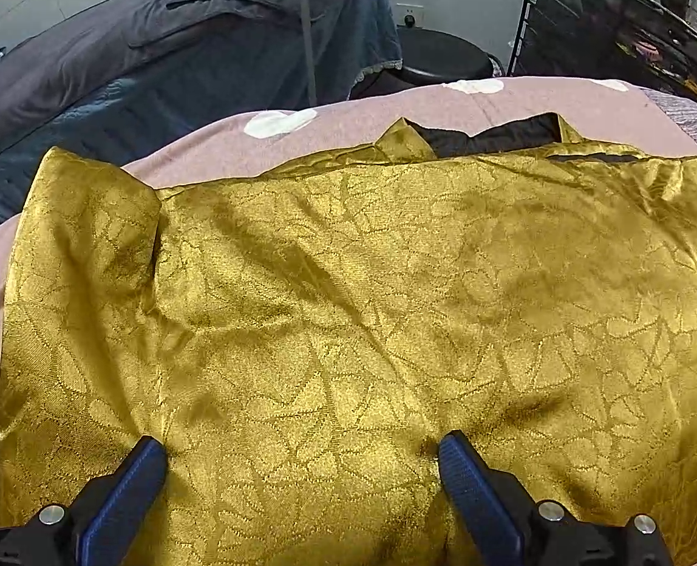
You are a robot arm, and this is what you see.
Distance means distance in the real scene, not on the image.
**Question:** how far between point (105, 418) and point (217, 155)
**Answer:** 247 millimeters

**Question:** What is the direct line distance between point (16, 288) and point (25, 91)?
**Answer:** 913 millimeters

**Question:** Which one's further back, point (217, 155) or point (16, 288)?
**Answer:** Point (217, 155)

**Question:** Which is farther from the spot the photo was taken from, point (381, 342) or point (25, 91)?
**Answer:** Point (25, 91)

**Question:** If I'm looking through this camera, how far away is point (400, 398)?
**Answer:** 118 millimeters

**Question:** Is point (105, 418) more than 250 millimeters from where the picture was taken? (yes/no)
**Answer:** No

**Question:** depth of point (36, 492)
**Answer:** 78 millimeters

